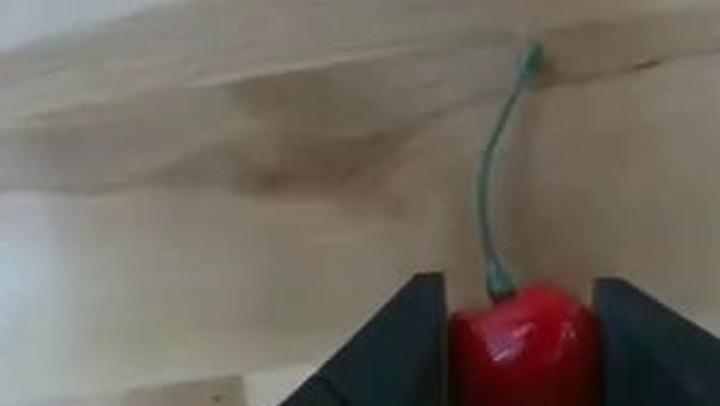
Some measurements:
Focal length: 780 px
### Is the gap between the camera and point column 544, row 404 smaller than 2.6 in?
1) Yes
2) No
2)

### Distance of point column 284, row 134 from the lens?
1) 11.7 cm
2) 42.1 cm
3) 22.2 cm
1)

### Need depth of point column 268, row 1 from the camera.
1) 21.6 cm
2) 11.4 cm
2)

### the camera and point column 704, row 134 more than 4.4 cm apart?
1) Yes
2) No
1)

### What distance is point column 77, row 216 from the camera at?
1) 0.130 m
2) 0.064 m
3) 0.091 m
1)

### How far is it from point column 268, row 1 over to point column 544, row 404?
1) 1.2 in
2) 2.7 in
2)

